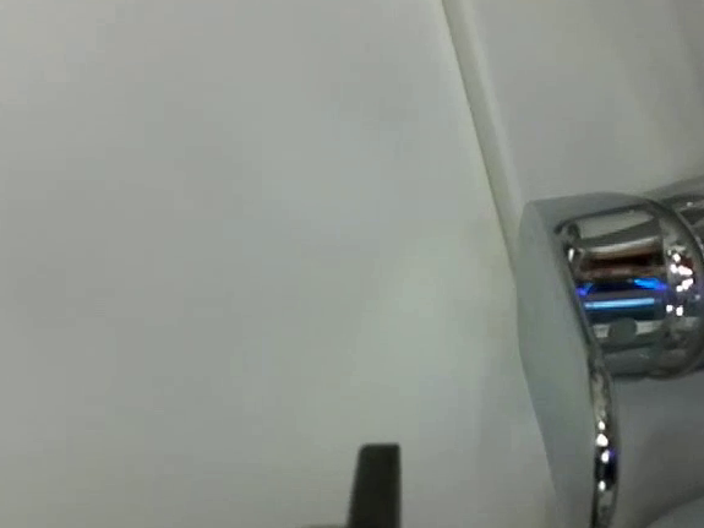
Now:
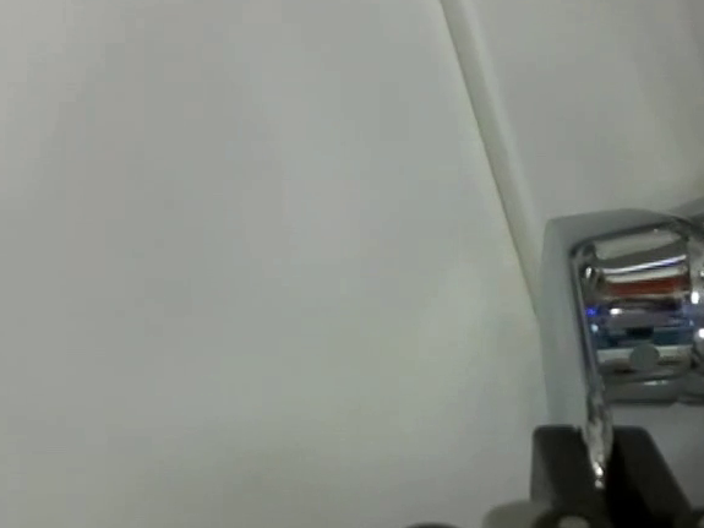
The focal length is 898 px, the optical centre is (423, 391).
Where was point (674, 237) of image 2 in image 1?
[647, 217]
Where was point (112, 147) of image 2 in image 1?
[125, 117]
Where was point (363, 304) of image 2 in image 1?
[354, 276]
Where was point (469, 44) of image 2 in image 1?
[466, 38]
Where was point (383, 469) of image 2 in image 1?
[367, 433]
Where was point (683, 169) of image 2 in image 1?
[668, 165]
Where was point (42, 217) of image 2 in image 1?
[57, 178]
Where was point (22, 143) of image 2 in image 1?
[42, 110]
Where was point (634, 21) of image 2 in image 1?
[626, 23]
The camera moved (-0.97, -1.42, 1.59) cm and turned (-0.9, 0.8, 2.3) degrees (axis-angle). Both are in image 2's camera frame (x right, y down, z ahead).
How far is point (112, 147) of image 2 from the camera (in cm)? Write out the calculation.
In image 1: (125, 117)
Lens distortion: small
Without the rotation = (125, 117) rotated by (0.9, -0.8, -2.3) degrees = (98, 113)
Shift in y = 113 - 147 = -34 px
Pixels from centre = 113 - 391 = -278 px
Depth = (focal length * move down - pixels from centre * move ahead) / shift = (898 * (-1.42) - (-278) * 1.59) / (-34) = (-1275.16 - (-442.02)) / (-34) = -833.14 / (-34) = 24.5 cm
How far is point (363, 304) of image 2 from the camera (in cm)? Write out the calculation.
In image 1: (354, 276)
Lens distortion: small
Without the rotation = (354, 276) rotated by (0.9, -0.8, -2.3) degrees = (336, 265)
Shift in y = 265 - 304 = -39 px
Pixels from centre = 265 - 391 = -126 px
Depth = (focal length * move down - pixels from centre * move ahead) / shift = (898 * (-1.42) - (-126) * 1.59) / (-39) = (-1275.16 - (-200.34)) / (-39) = -1074.82 / (-39) = 27.6 cm
